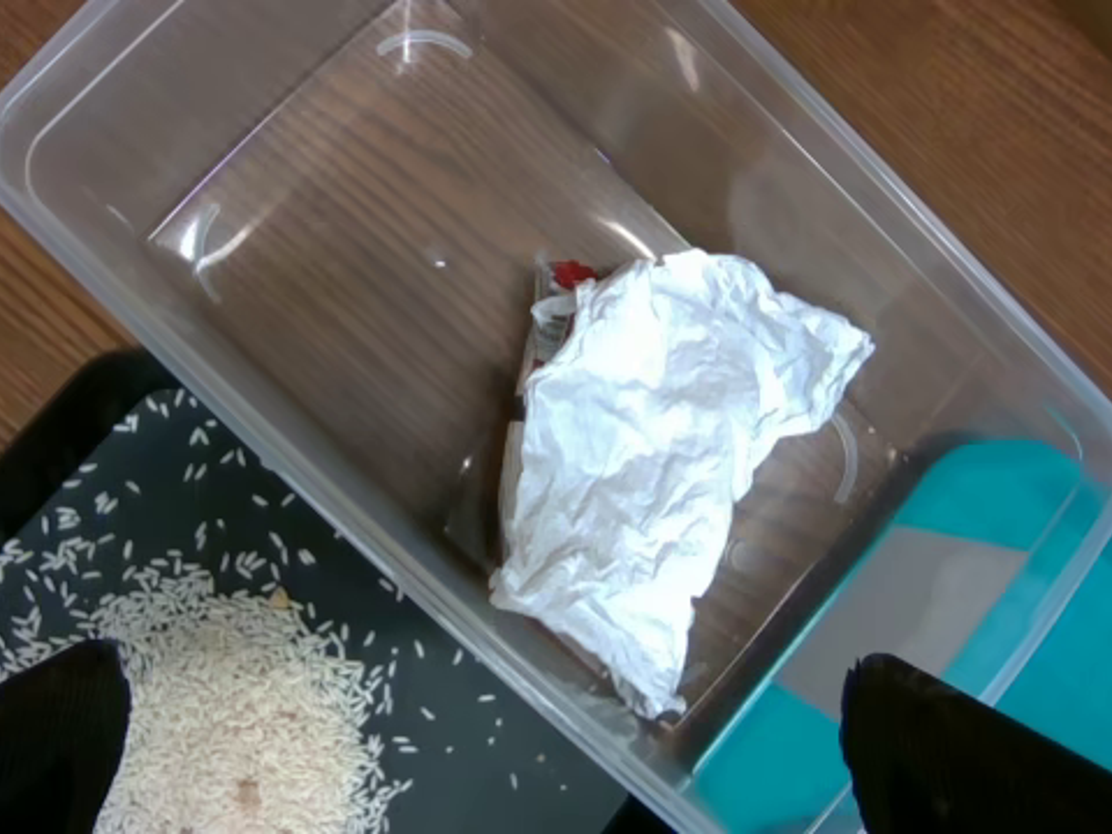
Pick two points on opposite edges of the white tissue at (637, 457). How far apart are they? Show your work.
Physical size ≈ 8.0 cm
Opposite edges: (524, 398), (733, 508)
Size in pixels = √((733 - 524)² + (508 - 398)²) = 236 px
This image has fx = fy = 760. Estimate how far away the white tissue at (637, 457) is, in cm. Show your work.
Distance = focal length · physical size / size in pixels = 760 · 8.0 / 236 = 25.8 cm
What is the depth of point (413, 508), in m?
0.300
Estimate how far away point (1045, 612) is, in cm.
22.5
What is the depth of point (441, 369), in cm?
30.4
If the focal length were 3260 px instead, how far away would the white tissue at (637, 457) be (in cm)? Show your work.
Distance = focal length · physical size / size in pixels = 3260 · 8.0 / 236 = 110.5 cm
